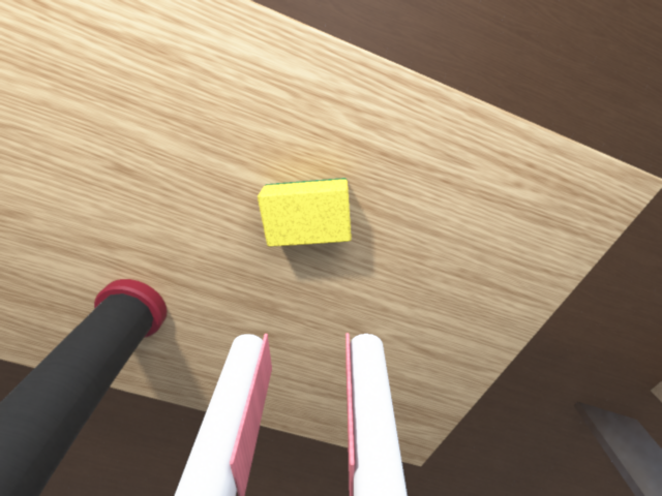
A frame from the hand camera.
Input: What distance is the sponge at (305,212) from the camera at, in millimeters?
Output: 363
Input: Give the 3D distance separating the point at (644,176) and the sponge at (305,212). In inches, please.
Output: 14.8
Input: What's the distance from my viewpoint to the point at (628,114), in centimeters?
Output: 113.7
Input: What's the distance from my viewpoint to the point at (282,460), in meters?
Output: 2.104
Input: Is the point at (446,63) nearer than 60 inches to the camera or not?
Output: yep
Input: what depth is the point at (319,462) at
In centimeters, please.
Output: 210.3
